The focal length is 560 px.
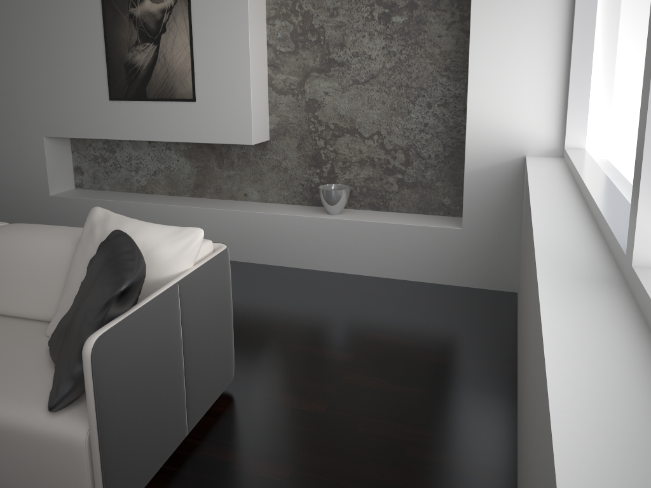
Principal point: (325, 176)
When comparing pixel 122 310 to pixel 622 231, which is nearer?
pixel 622 231

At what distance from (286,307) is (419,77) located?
1.73m

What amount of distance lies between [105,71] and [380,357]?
9.62ft

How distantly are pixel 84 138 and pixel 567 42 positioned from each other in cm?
350

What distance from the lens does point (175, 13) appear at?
391 cm

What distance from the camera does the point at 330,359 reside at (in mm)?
2725

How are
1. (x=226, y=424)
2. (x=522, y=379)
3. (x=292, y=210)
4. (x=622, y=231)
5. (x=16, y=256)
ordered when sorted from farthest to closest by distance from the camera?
(x=292, y=210) > (x=16, y=256) > (x=226, y=424) > (x=522, y=379) > (x=622, y=231)

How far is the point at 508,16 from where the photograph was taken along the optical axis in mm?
3240

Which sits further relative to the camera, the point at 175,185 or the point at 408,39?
the point at 175,185

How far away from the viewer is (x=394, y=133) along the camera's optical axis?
12.7 feet

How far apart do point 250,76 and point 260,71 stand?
0.16 metres

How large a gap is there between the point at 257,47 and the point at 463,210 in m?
1.78

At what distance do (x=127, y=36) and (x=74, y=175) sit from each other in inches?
57.0

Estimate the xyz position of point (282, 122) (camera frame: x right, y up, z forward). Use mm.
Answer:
(-316, 397, 4117)

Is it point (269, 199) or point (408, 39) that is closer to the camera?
point (408, 39)

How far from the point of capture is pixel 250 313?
3247mm

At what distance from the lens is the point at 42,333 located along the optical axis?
2.22m

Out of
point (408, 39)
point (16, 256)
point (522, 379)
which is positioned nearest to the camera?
point (522, 379)

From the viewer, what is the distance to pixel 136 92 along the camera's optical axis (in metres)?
4.14

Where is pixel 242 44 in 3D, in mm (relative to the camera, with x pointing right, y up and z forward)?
(-564, 902, 3803)

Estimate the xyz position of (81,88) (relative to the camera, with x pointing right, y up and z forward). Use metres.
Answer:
(-1.88, 0.68, 4.30)

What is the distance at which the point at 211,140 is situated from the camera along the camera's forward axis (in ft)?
13.2

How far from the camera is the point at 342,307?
3.31 m
